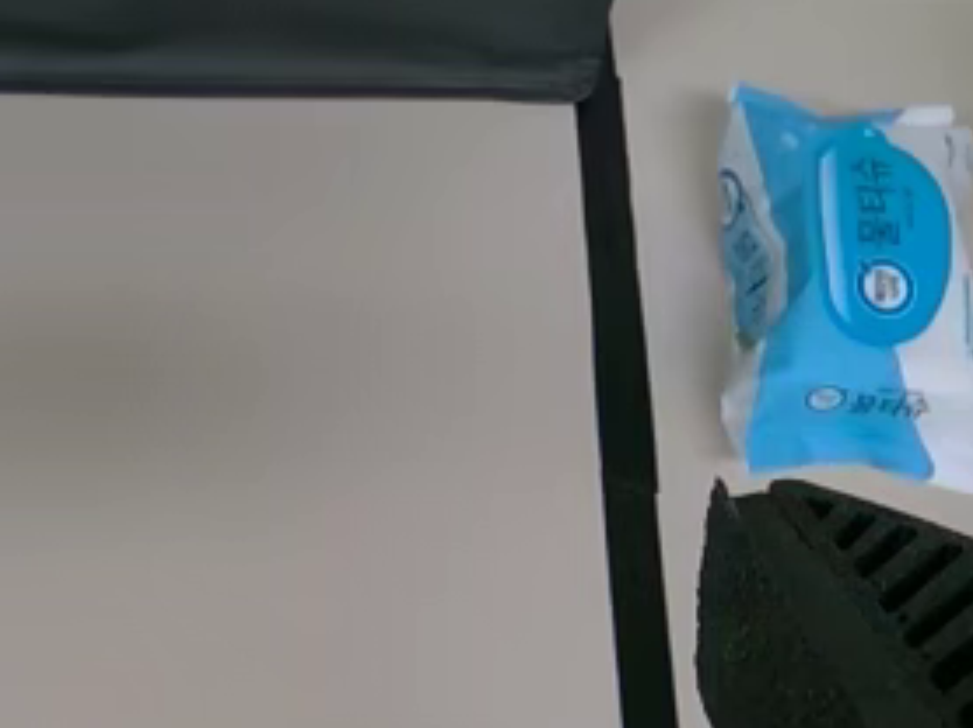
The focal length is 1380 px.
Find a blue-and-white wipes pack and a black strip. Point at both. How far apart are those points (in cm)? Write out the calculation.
Blue-and-white wipes pack: pixel (866, 365), depth ≈ 44.1 cm
Black strip: pixel (610, 299), depth ≈ 50.7 cm
Gap across the image ≈ 7.4 cm
Depth gap = 50.7 - 44.1 = 6.6 cm
Straight-line distance = √(gap across the image² + depth gap²) = √(7.4² + 6.6²) = 9.9 cm
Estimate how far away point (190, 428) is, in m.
0.482
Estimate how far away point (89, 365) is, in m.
0.492
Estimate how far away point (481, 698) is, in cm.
44.3
